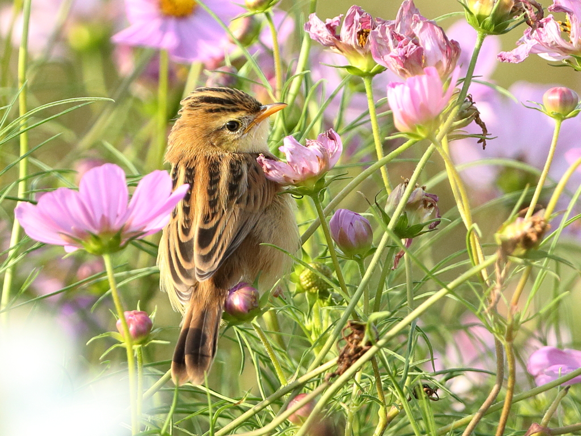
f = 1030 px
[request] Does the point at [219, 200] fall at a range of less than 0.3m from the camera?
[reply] nope
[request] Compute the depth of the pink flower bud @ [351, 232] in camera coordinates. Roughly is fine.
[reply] 33cm
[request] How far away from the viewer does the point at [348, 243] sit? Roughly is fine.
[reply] 33cm
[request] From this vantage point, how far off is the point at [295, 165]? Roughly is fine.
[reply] 32cm
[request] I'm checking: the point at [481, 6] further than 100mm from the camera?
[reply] yep
